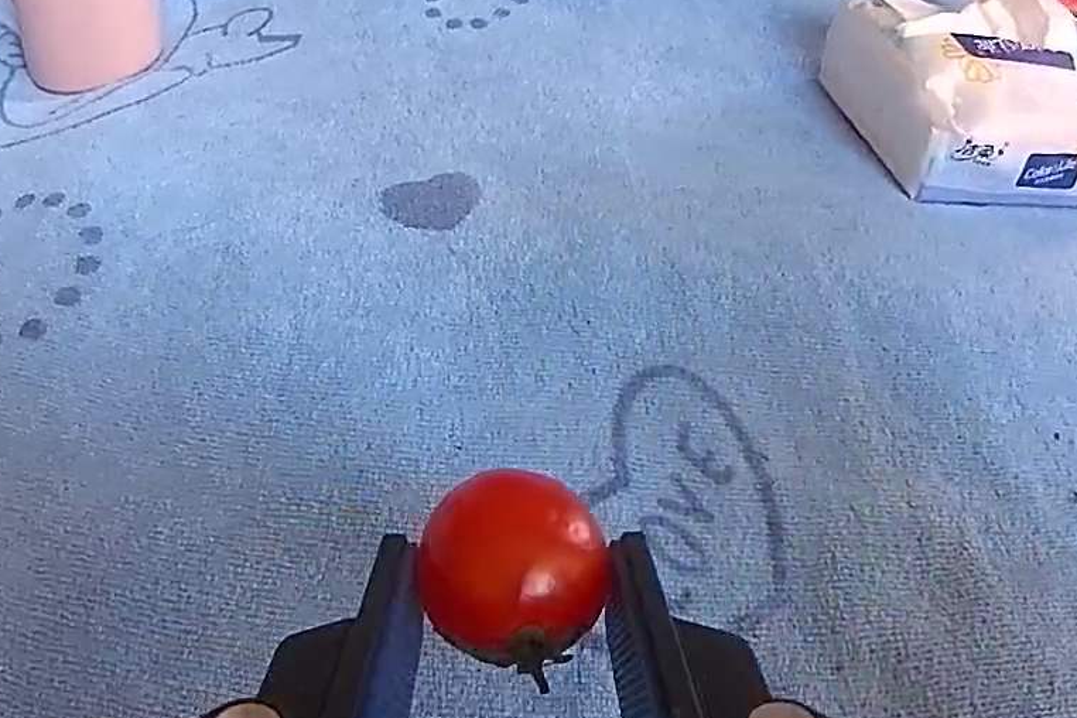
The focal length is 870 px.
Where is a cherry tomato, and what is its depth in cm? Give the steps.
Location: (513, 563)
Edges: (425, 524), (602, 612)
Span in the image = √((602 - 425)² + (612 - 524)²) = 198 px
Real span ≈ 2.6 cm
Depth = focal length · real span / span in the image = 870 · 2.6 / 198 = 11.4 cm
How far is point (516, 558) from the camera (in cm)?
10.9
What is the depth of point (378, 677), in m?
0.090
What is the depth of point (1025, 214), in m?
0.300
